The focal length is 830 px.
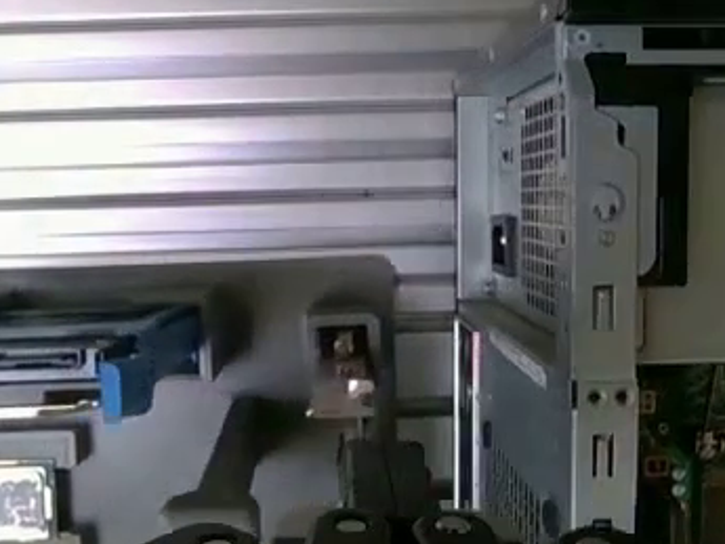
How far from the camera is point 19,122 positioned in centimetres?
36.7

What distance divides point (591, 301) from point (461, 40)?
19.7 cm

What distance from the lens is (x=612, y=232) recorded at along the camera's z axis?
8.30 inches

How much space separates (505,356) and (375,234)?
0.115 metres

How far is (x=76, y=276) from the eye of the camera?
0.371 meters

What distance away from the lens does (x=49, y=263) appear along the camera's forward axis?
0.374 metres

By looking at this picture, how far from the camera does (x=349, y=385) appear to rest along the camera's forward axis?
0.267 metres

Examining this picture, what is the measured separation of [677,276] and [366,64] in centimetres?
19.9

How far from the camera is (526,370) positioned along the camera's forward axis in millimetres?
258

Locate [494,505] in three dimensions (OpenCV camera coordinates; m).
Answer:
(0.047, 0.084, 0.303)

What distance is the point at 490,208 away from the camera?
0.360 metres

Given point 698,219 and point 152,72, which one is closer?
point 698,219

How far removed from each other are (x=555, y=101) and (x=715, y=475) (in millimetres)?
240

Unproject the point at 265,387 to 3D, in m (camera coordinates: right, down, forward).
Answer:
(-0.044, 0.052, 0.376)

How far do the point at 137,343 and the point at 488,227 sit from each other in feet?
0.571

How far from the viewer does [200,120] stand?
1.216ft

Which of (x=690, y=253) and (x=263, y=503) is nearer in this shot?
(x=690, y=253)

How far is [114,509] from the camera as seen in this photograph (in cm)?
37.5

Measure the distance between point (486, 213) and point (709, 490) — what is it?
0.162 meters

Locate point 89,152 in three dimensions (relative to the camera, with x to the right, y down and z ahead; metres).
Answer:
(-0.124, -0.054, 0.369)
